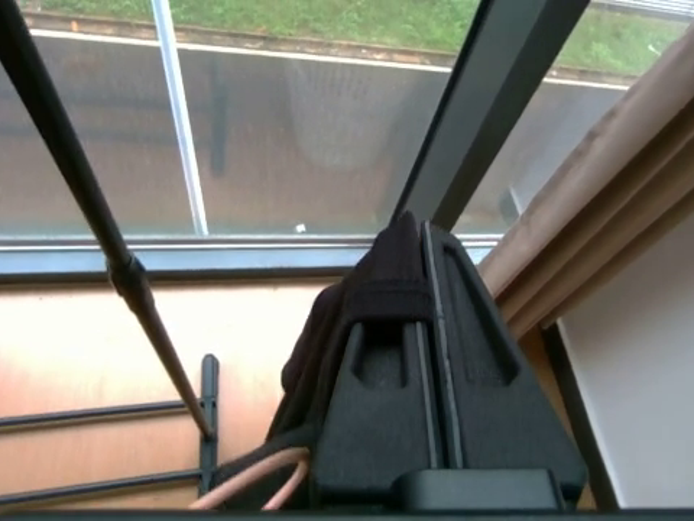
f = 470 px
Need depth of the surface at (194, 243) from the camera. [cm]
That's 135.3 cm.

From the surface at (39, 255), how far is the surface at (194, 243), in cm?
Estimated: 38.8 cm.

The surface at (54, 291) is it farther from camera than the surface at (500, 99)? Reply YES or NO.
YES

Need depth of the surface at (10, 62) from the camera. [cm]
Its depth is about 25.5 cm.

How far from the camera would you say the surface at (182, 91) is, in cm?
Around 91.9 cm.

